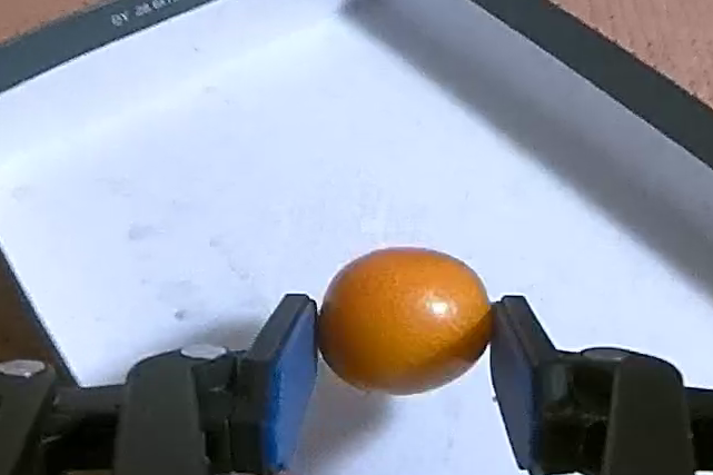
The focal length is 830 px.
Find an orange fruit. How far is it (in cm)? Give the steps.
Position in the image: (404, 315)
Endpoints: (404, 247), (404, 393)
Apparent span = 393 − 247 = 146 px
Real span ≈ 2.7 cm
Depth = focal length × real span / apparent span = 830 × 2.7 / 146 = 15.3 cm
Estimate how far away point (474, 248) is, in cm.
23.3
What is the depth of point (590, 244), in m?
0.237
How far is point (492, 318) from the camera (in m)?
0.149
